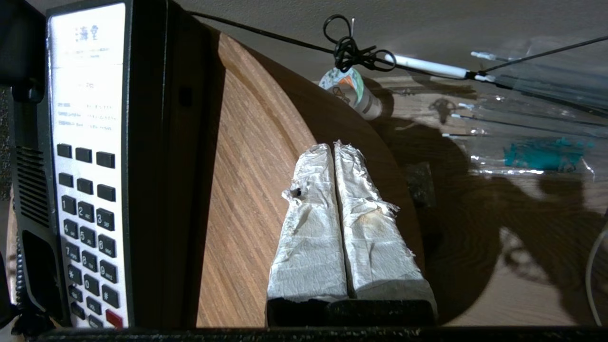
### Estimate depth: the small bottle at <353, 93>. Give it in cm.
66.0 cm

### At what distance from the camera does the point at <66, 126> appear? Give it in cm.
17.3 cm

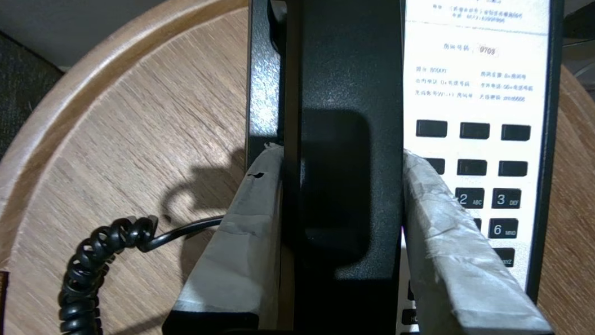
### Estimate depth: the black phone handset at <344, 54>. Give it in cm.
9.7 cm

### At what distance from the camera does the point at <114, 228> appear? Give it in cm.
18.8 cm

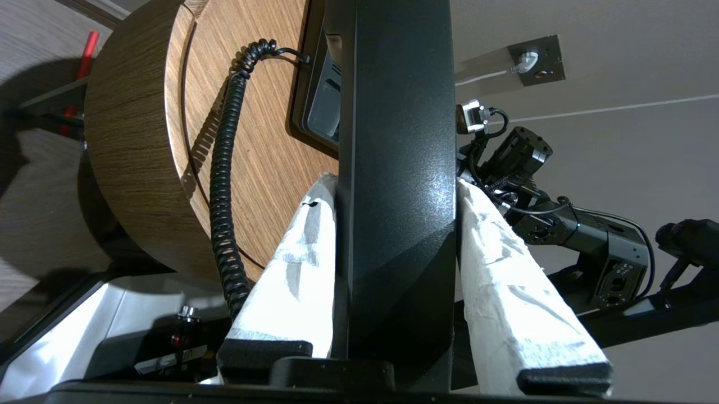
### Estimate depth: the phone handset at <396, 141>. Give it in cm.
9.7 cm

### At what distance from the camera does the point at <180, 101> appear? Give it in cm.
29.6 cm

